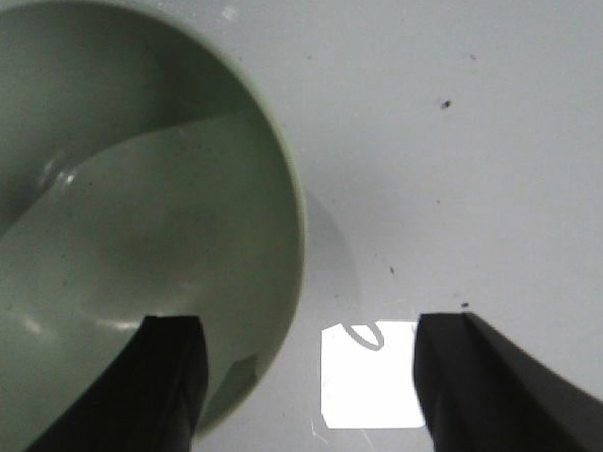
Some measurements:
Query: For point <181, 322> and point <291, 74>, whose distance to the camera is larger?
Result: point <291, 74>
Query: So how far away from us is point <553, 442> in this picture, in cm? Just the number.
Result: 7.1
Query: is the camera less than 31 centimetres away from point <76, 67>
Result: Yes
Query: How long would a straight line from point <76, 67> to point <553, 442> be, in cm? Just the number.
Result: 17.5
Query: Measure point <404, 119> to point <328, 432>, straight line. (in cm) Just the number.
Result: 13.4
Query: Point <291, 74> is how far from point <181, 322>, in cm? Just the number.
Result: 13.3
